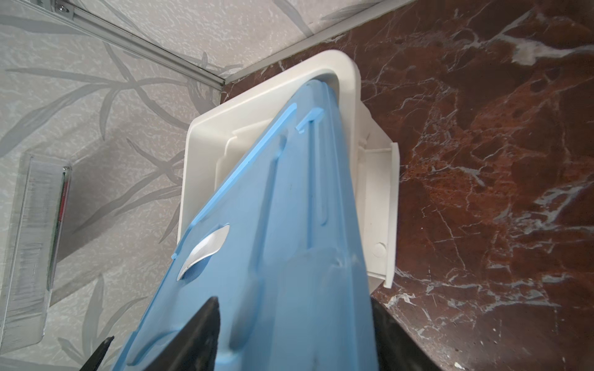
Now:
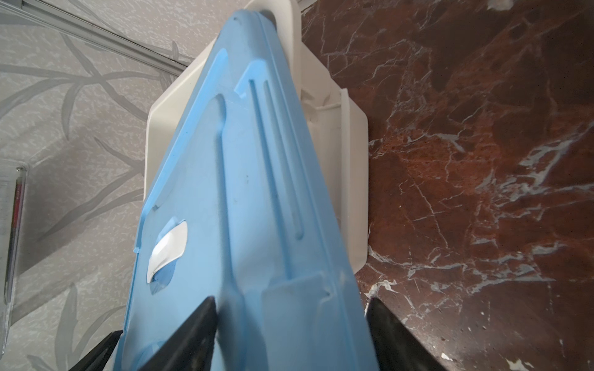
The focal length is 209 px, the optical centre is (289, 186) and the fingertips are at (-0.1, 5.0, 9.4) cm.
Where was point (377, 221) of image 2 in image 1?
[399, 240]
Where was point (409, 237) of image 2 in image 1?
[429, 257]
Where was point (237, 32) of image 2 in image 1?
[307, 92]
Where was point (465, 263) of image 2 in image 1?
[480, 285]
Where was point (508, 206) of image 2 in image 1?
[522, 238]
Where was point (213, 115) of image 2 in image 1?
[275, 146]
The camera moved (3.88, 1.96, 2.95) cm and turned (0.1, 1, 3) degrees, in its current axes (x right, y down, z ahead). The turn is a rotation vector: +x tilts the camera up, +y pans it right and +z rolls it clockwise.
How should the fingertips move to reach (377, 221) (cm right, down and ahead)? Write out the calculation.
Same point in image 1: (399, 240)
Lens distortion: small
Without the rotation = (399, 240) rotated by (-0.1, -1, -3) degrees = (397, 234)
Parallax in x = 397 - 377 = 20 px
Pixels from centre = 397 - 289 = 108 px
Depth = (focal length × move right - pixels from centre × move ahead) / parallax = (209 × 3.88 - 108 × 2.95) / 20 = (810.92 - 318.6) / 20 = 492.32 / 20 = 24.6 cm
Right of the camera ≈ 10.5 cm
Down from the camera ≈ 3.9 cm
Offset = (right, down, depth) - fingertips = (10.5, 3.9, 24.6) - (-0.1, 5.0, 9.4) = (10.6, -1.1, 15.2) cm
Between the fingers? no
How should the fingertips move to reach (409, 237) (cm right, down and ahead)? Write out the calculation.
Same point in image 1: (429, 257)
Lens distortion: small
Without the rotation = (429, 257) rotated by (-0.1, -1, -3) degrees = (427, 249)
Parallax in x = 427 - 409 = 18 px
Pixels from centre = 427 - 289 = 138 px
Depth = (focal length × move right - pixels from centre × move ahead) / parallax = (209 × 3.88 - 138 × 2.95) / 18 = (810.92 - 407.1) / 18 = 403.82 / 18 = 22.4 cm
Right of the camera ≈ 12.9 cm
Down from the camera ≈ 5.1 cm
Offset = (right, down, depth) - fingertips = (12.9, 5.1, 22.4) - (-0.1, 5.0, 9.4) = (13.0, 0.1, 13.0) cm
Between the fingers? no
